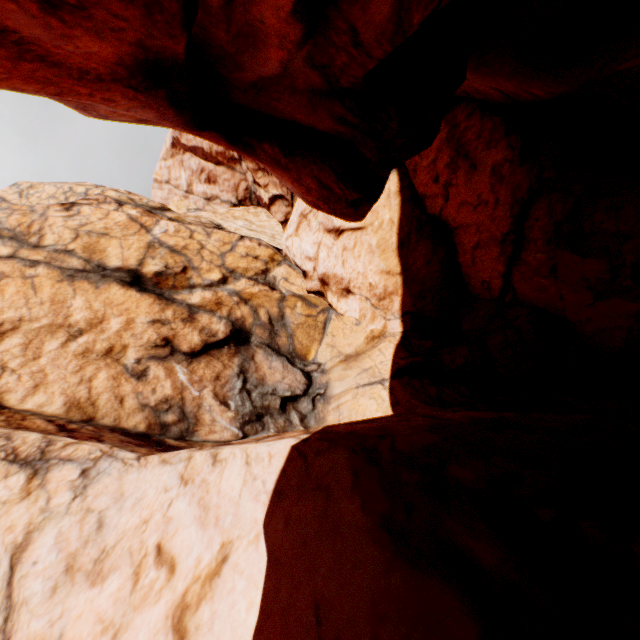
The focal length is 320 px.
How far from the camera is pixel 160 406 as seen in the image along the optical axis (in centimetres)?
1209

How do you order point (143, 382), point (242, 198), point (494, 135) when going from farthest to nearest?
point (242, 198) → point (143, 382) → point (494, 135)

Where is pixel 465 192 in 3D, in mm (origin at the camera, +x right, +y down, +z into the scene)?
(5200, -4557, 11438)

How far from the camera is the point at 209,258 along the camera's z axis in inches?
639

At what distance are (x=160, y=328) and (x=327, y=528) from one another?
12.2m

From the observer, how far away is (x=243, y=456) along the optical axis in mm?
5816

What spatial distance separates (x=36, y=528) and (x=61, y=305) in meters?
9.19

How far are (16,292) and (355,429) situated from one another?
1466 cm

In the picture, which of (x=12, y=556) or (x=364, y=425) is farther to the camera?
(x=12, y=556)

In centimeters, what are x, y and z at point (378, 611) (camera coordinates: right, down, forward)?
(57, 283, 311)

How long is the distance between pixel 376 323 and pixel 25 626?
42.5 ft

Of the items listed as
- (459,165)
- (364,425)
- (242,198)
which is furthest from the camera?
(242,198)

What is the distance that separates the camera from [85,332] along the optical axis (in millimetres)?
12625

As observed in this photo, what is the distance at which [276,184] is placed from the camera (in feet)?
65.5

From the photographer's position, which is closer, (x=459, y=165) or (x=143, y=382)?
(x=459, y=165)

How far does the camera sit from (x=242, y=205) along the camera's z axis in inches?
1231

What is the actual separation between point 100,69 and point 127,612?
653 centimetres

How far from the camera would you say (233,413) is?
13047 mm

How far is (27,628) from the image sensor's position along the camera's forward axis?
518 cm

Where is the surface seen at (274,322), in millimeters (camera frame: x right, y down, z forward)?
(-2239, 123, 15750)

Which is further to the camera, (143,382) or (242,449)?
(143,382)

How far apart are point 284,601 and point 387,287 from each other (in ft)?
39.2

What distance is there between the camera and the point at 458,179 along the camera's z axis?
11.5m
